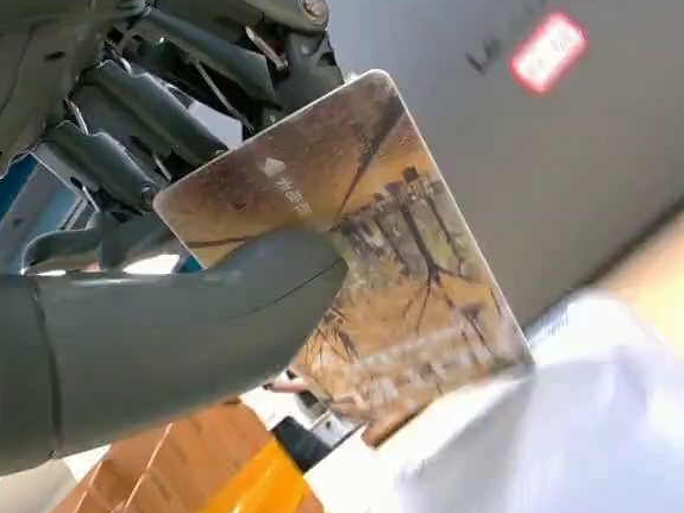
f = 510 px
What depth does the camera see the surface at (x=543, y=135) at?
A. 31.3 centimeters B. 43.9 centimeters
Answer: A
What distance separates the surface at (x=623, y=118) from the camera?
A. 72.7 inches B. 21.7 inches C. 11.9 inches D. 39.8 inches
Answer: C
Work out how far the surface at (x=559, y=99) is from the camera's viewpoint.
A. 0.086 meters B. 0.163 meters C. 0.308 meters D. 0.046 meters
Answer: C
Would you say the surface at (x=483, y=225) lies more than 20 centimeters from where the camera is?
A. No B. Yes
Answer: B
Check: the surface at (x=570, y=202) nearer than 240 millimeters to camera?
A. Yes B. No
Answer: B
